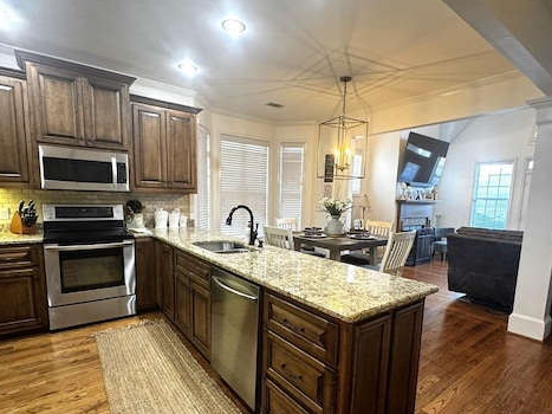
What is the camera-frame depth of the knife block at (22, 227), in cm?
300.6
